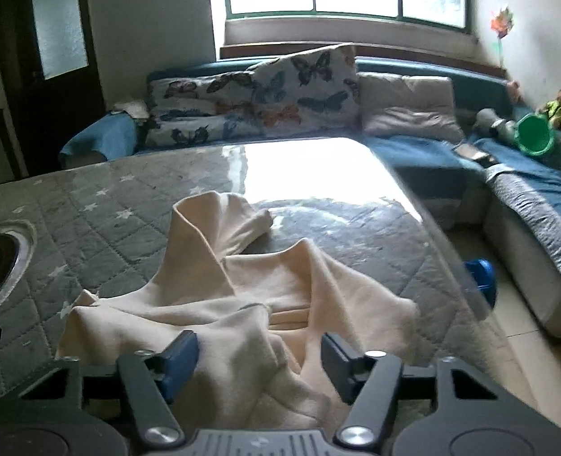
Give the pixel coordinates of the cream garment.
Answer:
[241,301]

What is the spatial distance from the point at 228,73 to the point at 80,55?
4.565 feet

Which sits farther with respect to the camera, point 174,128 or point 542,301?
point 174,128

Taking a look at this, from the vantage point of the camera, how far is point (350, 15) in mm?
2224

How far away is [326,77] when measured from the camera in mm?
1641

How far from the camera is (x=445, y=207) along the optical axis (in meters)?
1.36

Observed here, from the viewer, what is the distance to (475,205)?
1356 mm

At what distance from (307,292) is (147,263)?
6.44 inches

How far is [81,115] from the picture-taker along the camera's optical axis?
2013mm

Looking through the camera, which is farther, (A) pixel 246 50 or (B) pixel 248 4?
(B) pixel 248 4

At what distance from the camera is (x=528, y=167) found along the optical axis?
1.27 m

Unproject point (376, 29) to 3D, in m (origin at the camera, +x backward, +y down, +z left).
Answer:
(-2.175, -1.542, -0.758)

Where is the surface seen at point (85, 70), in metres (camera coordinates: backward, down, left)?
(-1.866, -1.149, 1.340)

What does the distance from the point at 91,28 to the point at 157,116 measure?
87.0 cm

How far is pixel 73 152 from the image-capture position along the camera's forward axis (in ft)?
3.90

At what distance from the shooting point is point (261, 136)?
1620 millimetres

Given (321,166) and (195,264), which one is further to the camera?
(321,166)

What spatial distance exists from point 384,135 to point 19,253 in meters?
1.61
